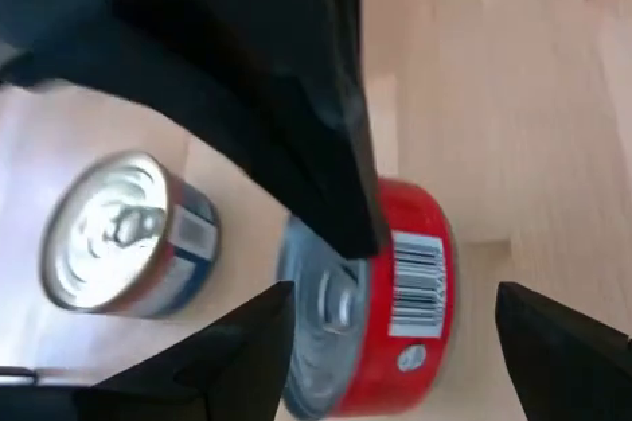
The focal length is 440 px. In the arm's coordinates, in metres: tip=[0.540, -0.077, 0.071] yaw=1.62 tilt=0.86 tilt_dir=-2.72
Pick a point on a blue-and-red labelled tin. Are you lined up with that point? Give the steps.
Blue-and-red labelled tin: pixel (131, 238)
Going straight down, the gripper lands at: (413, 311)
Offset right in the picture ≈ -0.148 m
Offset up in the picture ≈ 0.054 m
Picture right, in the arm's axes = (cos(yaw), sin(yaw)) = (cos(1.62), sin(1.62)) = (-0.049, 0.999)
Picture up, in the arm's axes = (-sin(yaw), cos(yaw)) = (-0.999, -0.049)
Move = offset right * picture right + offset up * picture up = -0.148 * (-0.049, 0.999) + 0.054 * (-0.999, -0.049) = (-0.047, -0.150) m
Target = tip + move = (0.540, -0.077) + (-0.047, -0.150) = (0.493, -0.227) m
Length of the move = sqrt((-0.047)^2 + (-0.150)^2) = 0.157 m
Lined up (within 0.02 m)? 0.157 >= 0.02, so no
